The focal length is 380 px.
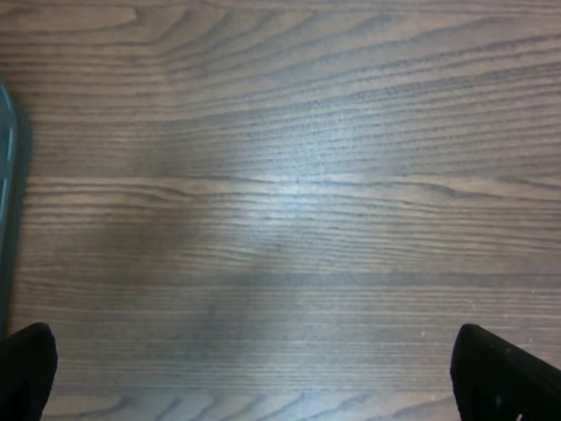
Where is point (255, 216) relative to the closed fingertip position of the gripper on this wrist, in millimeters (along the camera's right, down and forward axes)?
(-10, -29, 186)

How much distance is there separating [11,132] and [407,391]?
33.0 cm

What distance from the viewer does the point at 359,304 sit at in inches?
11.48

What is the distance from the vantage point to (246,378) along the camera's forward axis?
28.3 cm

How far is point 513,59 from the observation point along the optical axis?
0.301 metres

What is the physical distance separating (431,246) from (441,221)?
0.065ft

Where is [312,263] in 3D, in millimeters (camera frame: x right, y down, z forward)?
(23, 40, 287)

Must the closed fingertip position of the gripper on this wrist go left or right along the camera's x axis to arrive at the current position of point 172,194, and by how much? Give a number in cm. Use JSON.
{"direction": "left", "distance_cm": 7.0}

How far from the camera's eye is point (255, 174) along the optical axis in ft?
0.919

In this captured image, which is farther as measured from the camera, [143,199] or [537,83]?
[537,83]

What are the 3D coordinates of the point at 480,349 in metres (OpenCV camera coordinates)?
(0.042, 0.029, 0.082)

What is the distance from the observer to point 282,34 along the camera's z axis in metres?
0.280

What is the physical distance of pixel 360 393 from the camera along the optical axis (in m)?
0.293

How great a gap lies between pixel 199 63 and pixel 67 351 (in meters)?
0.234

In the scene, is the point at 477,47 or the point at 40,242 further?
the point at 477,47

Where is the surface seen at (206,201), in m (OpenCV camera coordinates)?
(-0.055, -0.006, 0.277)

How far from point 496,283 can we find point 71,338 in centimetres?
32.3

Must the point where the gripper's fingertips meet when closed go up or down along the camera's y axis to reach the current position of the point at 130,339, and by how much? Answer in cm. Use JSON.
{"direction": "down", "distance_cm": 6.2}

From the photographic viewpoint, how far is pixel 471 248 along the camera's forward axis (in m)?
0.300

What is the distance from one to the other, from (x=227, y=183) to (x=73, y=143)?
117mm

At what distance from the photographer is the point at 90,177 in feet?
0.874

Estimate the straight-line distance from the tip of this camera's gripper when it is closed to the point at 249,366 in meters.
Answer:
0.206

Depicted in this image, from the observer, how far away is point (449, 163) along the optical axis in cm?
29.7

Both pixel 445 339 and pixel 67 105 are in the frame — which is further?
pixel 445 339

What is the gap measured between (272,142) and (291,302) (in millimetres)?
120
